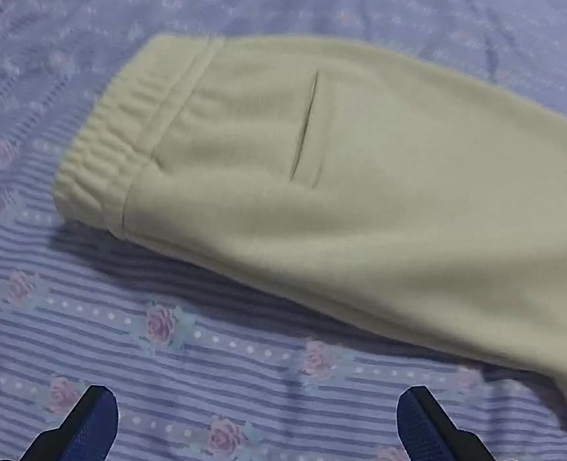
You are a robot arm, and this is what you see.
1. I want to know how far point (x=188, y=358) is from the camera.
0.182 m
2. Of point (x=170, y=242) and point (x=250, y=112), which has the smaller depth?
Point (x=170, y=242)
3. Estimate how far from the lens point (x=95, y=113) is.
0.187 m
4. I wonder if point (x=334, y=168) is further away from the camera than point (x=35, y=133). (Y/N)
N
